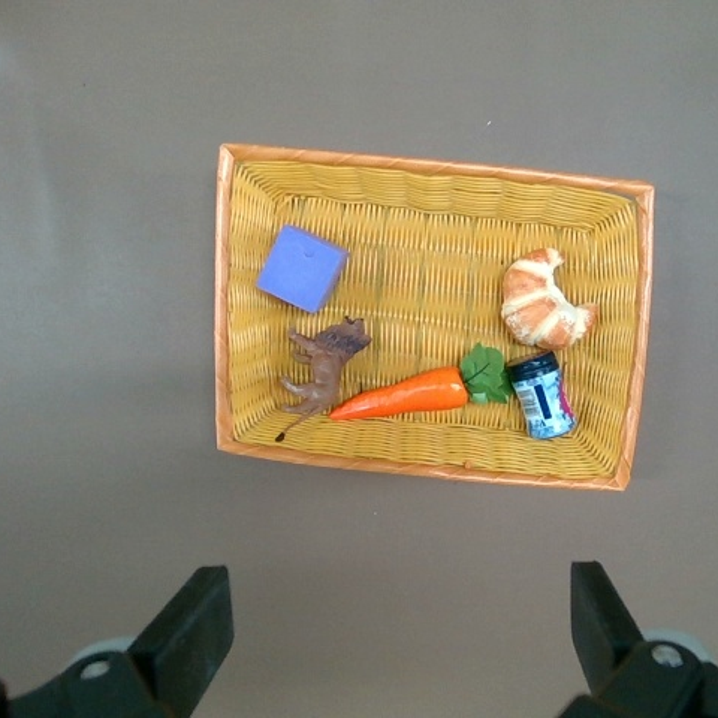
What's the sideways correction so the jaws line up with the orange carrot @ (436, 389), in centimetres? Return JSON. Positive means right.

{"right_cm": 0.9}

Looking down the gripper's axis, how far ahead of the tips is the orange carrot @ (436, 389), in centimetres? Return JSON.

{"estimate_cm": 40.2}

